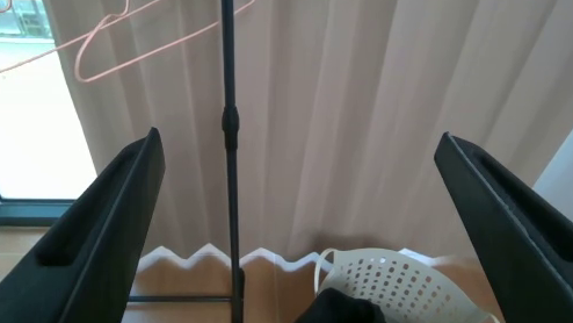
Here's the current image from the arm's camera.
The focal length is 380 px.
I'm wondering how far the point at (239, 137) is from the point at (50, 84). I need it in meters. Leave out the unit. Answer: 0.641
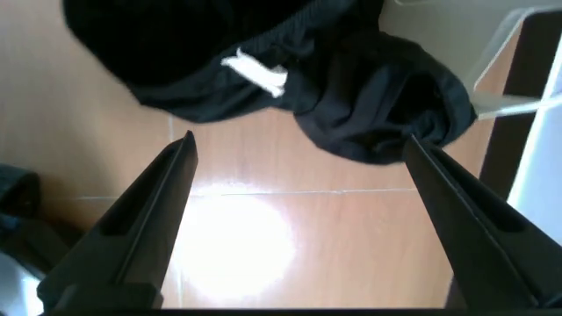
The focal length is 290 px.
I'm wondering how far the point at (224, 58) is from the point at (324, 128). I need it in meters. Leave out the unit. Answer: 0.161
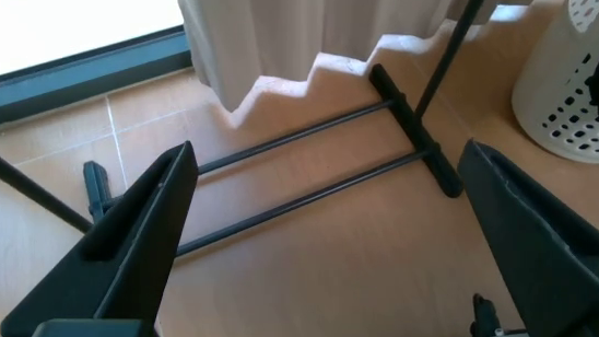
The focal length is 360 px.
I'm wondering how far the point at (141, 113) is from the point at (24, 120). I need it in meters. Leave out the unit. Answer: 0.283
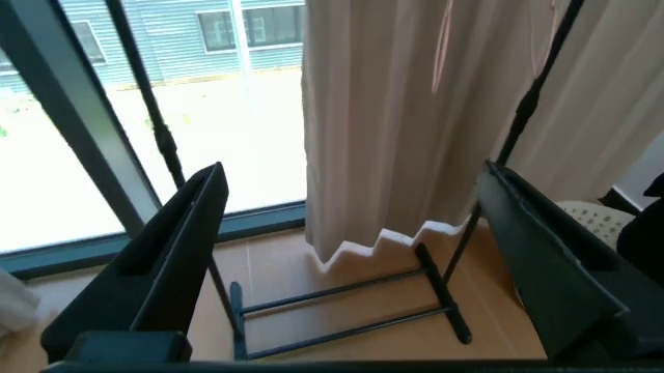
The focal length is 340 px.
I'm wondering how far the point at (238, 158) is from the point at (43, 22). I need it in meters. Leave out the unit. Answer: 0.624
